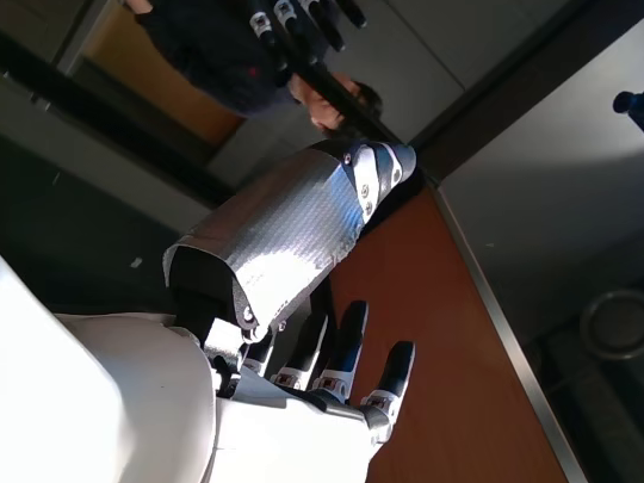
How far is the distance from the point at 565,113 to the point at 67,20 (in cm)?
200.8

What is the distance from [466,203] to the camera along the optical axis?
7.604 ft

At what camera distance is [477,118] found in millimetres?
2225

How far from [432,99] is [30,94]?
1771mm

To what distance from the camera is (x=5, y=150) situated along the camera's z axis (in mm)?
2115

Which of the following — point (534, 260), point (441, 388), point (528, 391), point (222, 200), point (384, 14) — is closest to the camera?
point (528, 391)

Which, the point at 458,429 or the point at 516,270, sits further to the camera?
the point at 516,270

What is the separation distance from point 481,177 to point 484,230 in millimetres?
344

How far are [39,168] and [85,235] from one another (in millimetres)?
436

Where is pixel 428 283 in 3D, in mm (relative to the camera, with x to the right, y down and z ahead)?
(164, 64, 720)

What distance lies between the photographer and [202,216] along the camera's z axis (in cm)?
235.6

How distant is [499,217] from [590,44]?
0.846 meters

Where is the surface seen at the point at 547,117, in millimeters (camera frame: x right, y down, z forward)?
(975, -535, 2036)

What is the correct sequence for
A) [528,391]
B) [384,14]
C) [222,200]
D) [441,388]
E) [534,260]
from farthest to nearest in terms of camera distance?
[534,260]
[384,14]
[222,200]
[441,388]
[528,391]

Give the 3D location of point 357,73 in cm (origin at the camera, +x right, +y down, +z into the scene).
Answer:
(16.2, -77.4, 217.8)

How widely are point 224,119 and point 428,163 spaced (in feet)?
3.560

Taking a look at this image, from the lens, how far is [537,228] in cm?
244.7

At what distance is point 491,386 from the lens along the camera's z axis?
0.555 metres

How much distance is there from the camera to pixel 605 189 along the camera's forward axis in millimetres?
2298

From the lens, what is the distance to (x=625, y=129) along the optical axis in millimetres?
2091

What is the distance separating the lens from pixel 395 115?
91.62 inches

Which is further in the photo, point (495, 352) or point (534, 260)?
point (534, 260)

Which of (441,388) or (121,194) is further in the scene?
(121,194)
